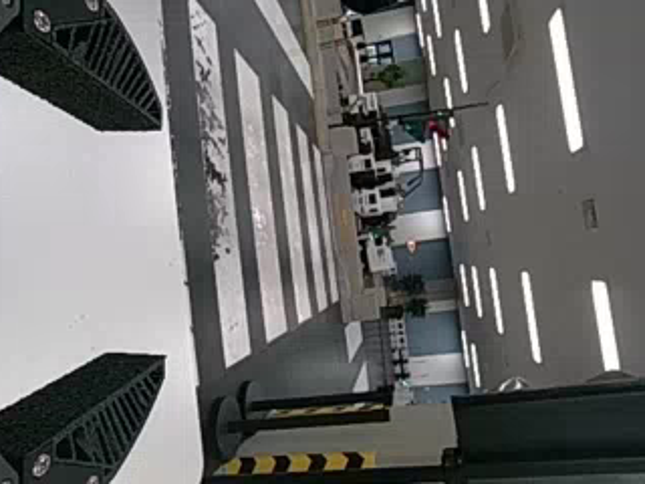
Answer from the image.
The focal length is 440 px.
**Pixel (347, 245) — depth in metres? Number only.**
7.32

**What is the depth value of pixel (396, 89) in metres? Number only.**
15.53

**What's the distance to pixel (174, 370) from the camera position in metres? Number only.**
0.60

**Does pixel (234, 430) sit beyond the 4 m mark from the camera? (Y/N)**
N

